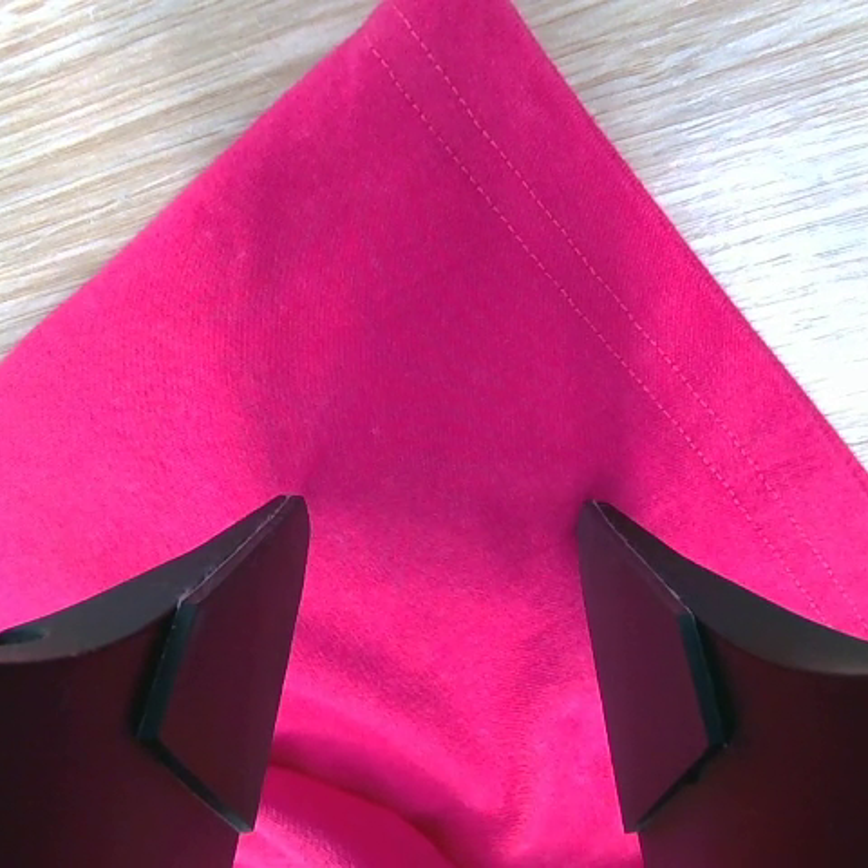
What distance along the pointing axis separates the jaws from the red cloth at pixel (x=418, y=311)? 0.02 metres
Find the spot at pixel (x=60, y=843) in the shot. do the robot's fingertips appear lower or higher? higher
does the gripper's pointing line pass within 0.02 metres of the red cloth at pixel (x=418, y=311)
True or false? false
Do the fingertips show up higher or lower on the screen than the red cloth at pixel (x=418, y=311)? lower
